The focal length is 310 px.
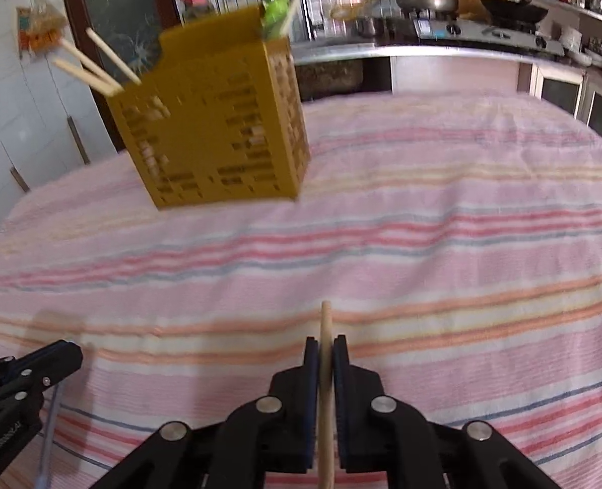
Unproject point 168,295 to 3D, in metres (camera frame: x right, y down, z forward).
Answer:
(-0.091, 0.034, 0.197)

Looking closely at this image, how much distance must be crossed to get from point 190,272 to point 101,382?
0.101 meters

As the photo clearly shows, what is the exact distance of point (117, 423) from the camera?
133 mm

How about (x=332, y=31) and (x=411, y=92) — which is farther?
(x=332, y=31)

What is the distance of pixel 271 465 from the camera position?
6.0 centimetres

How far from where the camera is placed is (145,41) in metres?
1.185

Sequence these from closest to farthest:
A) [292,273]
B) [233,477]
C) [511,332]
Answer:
[233,477]
[511,332]
[292,273]

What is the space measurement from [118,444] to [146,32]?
1718 millimetres

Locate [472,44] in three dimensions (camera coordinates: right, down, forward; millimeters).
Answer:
(582, -725, 802)

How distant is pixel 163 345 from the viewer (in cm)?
16.9

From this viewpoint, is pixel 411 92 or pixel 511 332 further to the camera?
pixel 411 92

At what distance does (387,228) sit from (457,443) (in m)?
0.156

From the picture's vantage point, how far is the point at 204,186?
0.864 feet

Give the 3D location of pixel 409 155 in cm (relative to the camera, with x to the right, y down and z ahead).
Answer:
(9.8, -8.2, 26.4)

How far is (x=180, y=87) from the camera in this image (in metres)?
0.199

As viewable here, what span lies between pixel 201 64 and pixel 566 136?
39.5 cm

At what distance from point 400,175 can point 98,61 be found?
1807 millimetres

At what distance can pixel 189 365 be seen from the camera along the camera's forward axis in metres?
0.156

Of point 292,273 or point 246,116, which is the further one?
point 246,116

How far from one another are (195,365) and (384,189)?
18.3cm

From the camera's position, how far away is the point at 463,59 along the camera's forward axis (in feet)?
2.737

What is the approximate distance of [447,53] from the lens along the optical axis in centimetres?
78.9

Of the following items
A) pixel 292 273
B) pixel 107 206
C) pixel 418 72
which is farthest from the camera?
pixel 418 72
